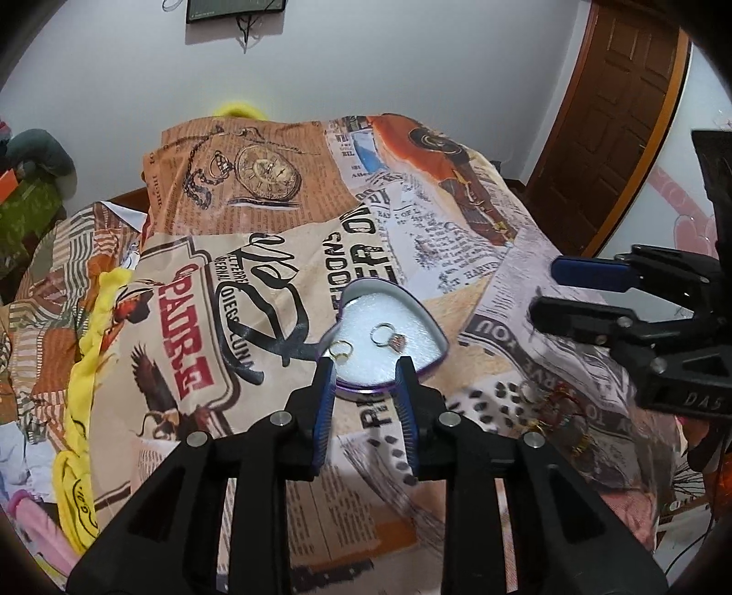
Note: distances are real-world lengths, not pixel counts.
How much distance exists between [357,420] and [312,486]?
64mm

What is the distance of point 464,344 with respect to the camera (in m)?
0.233

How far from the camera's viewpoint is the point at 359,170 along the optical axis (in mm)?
570

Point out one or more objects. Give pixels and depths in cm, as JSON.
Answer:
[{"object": "printed cloth", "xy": [283, 256], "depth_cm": 32.0}]

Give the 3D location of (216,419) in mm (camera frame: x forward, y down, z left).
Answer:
(170, 91, 110)

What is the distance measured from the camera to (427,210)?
0.377 meters

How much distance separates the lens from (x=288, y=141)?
54.0 centimetres

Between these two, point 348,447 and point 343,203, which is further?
point 343,203

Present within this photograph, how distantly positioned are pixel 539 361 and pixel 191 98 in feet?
4.646

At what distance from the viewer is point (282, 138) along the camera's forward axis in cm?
53.2

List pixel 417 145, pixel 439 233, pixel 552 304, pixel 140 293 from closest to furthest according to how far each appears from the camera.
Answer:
pixel 552 304
pixel 140 293
pixel 439 233
pixel 417 145

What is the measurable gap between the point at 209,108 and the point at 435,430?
1.382 meters

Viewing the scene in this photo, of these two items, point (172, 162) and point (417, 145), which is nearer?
point (172, 162)

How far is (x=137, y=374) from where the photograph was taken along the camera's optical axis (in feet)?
0.574

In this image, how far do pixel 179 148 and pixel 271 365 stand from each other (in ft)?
1.385

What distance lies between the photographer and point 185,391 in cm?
17.5

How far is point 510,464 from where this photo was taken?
6.0 cm

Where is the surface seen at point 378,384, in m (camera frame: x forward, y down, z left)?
(0.195, 0.064, -0.009)
